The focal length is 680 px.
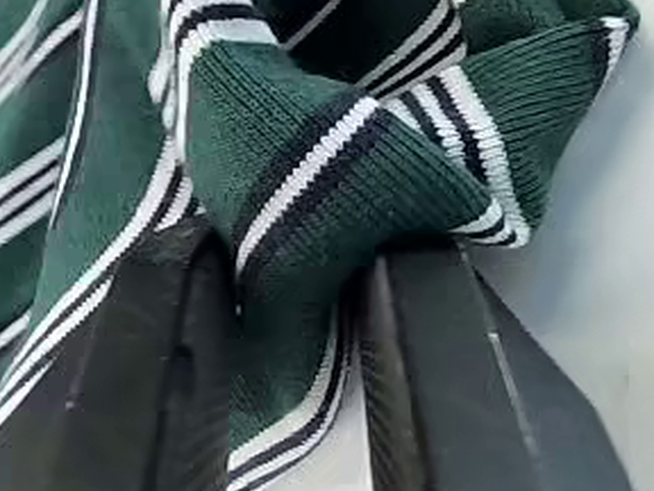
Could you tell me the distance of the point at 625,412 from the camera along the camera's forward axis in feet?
0.31

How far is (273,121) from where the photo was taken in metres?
0.07

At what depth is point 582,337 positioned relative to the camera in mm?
96

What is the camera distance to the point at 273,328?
0.275ft

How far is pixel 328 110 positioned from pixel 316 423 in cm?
5.0

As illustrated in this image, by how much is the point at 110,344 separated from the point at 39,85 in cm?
9.3

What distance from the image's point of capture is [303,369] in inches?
3.59

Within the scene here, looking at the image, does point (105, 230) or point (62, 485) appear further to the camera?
point (105, 230)

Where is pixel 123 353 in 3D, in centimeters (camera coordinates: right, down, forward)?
(-1.9, 1.0, 6.3)

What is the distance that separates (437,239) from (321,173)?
0.01 m

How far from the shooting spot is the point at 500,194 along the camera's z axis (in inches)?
3.39

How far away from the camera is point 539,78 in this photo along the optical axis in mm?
87

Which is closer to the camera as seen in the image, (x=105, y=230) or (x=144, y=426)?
(x=144, y=426)

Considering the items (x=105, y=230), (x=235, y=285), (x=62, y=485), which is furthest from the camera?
(x=105, y=230)

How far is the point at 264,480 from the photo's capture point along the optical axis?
114mm

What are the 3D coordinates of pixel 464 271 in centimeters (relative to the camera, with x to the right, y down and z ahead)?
(1.4, 0.3, 7.3)

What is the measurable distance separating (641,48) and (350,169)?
0.160 ft

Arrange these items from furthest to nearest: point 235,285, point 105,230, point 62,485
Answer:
point 105,230, point 235,285, point 62,485

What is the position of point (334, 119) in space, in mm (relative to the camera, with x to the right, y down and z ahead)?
(1, -13, 72)

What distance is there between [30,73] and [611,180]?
0.11 meters

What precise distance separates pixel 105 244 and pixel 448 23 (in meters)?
0.06

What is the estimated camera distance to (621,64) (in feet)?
0.31
